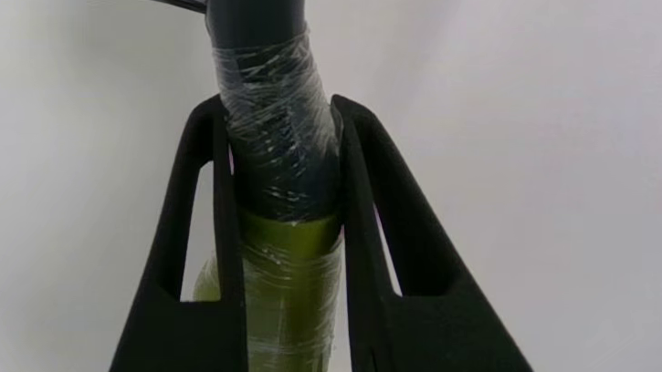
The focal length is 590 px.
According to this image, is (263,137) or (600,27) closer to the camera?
(263,137)

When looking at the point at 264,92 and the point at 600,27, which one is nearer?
the point at 264,92

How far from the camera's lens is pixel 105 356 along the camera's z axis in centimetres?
30.2

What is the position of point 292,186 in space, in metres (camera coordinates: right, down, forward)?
(-0.007, 0.000, 0.102)

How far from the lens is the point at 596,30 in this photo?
0.728ft

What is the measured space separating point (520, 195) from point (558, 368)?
7.0 cm

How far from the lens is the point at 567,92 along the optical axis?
22.8cm

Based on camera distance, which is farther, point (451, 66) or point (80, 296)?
point (80, 296)

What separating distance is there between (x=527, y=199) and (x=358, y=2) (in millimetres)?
101

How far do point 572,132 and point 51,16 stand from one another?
0.783 ft

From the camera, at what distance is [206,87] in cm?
26.0

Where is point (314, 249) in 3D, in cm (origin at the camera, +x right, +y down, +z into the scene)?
(-0.3, 1.1, 10.7)

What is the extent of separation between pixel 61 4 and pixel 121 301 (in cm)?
15.3

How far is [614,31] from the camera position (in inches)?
8.69

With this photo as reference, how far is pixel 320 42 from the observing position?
0.244m

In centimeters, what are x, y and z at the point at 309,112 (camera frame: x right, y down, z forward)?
(-0.4, -1.2, 10.0)

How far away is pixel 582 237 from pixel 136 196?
0.632 ft

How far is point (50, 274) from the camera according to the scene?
30.1 centimetres

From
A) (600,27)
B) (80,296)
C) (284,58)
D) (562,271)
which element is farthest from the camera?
(80,296)

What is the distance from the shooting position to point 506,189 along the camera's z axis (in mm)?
240

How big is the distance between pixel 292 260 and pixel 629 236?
6.71 inches

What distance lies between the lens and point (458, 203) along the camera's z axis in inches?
9.66

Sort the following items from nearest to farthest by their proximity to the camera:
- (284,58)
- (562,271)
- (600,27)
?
1. (284,58)
2. (600,27)
3. (562,271)
